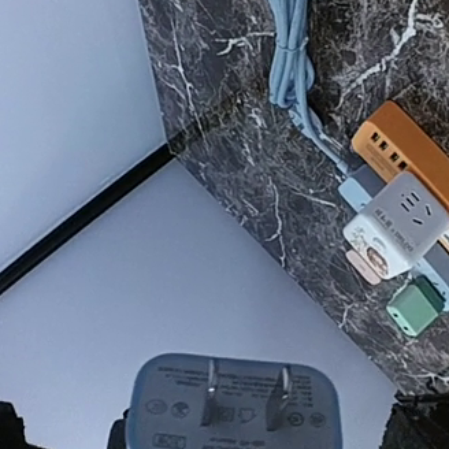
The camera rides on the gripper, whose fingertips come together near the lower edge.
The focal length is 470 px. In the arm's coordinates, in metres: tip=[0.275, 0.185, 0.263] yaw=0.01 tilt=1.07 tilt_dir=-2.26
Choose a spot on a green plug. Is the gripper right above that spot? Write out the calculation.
Green plug: pixel (418, 304)
Spot straight below the gripper: (205, 434)
Offset right in the image ≈ 0.078 m
Offset up in the image ≈ -0.318 m (as if seen from straight overhead; perspective puts the point's pixel above the landing spot)
Image right, in the arm's axes = (cos(yaw), sin(yaw)) = (cos(0.01), sin(0.01)) = (1.000, 0.010)
Image up, in the arm's axes = (-sin(yaw), cos(yaw)) = (-0.010, 1.000)
Move = offset right · image right + offset up · image up = 0.078 · (1.000, 0.010) + (-0.318) · (-0.010, 1.000) = (0.081, -0.317) m
New position = tip + move = (0.275, 0.185) + (0.081, -0.317) = (0.356, -0.132) m
Distance to move = √(0.081² + (-0.317)²) = 0.327 m
Lined up (within 0.02 m)? 0.327 ≥ 0.02, so no
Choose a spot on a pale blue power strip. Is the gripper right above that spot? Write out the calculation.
Pale blue power strip: pixel (440, 270)
Spot straight below the gripper: (205, 434)
Offset right in the image ≈ 0.068 m
Offset up in the image ≈ -0.297 m (as if seen from straight overhead; perspective puts the point's pixel above the landing spot)
Image right, in the arm's axes = (cos(yaw), sin(yaw)) = (cos(0.01), sin(0.01)) = (1.000, 0.010)
Image up, in the arm's axes = (-sin(yaw), cos(yaw)) = (-0.010, 1.000)
Move = offset right · image right + offset up · image up = 0.068 · (1.000, 0.010) + (-0.297) · (-0.010, 1.000) = (0.071, -0.296) m
New position = tip + move = (0.275, 0.185) + (0.071, -0.296) = (0.346, -0.111) m
Distance to move = √(0.071² + (-0.296)²) = 0.304 m
Lined up (within 0.02 m)? 0.304 ≥ 0.02, so no
